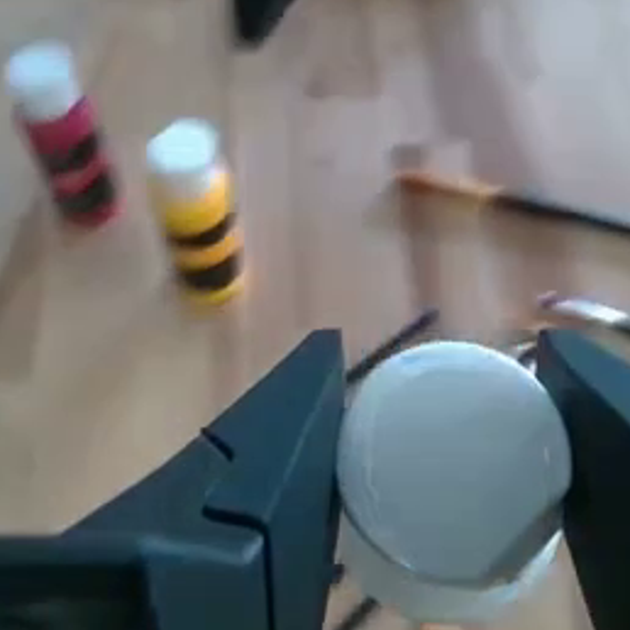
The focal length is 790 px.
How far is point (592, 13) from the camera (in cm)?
53.5
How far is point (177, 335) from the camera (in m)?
0.380
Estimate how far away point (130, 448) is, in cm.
34.7
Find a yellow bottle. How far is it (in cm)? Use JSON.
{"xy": [191, 177], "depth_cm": 32.0}
